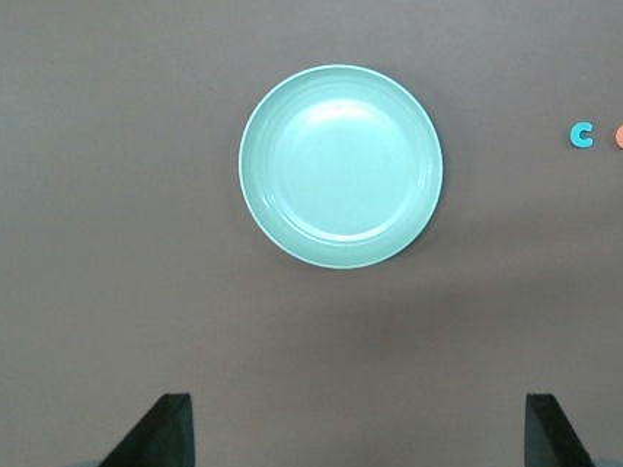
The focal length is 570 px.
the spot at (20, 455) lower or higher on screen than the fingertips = lower
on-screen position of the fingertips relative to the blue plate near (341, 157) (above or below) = below
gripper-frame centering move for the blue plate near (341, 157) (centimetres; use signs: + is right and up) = (-4.4, 6.2)
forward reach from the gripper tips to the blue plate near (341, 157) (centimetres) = 40.1
